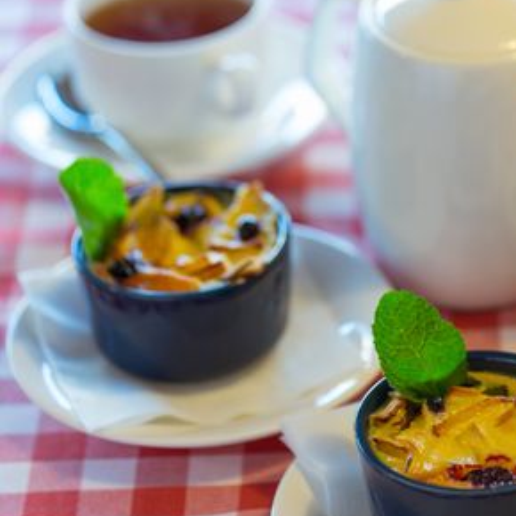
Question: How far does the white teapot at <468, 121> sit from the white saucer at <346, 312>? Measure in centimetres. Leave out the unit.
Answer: 10.7

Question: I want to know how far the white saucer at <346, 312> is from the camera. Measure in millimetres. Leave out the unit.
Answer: 976

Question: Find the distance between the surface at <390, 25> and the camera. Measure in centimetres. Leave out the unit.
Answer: 94.3

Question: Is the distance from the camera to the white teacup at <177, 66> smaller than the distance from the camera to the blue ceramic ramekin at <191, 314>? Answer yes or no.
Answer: No

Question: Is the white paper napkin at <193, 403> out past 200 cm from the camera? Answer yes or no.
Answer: No

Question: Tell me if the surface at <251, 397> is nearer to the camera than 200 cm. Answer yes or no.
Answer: Yes

